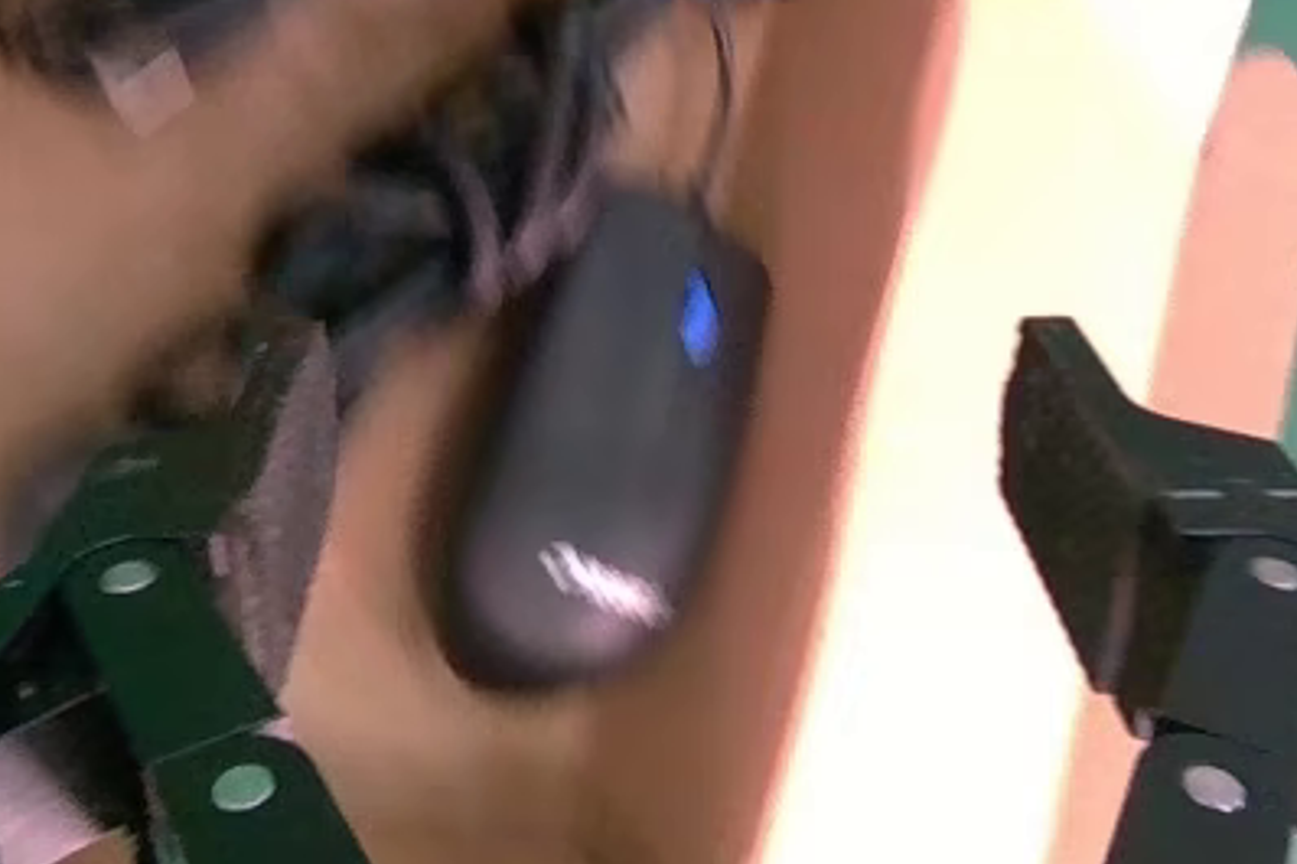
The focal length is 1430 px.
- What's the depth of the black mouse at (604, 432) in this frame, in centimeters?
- 29.2 cm
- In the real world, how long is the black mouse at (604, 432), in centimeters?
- 10.9 cm
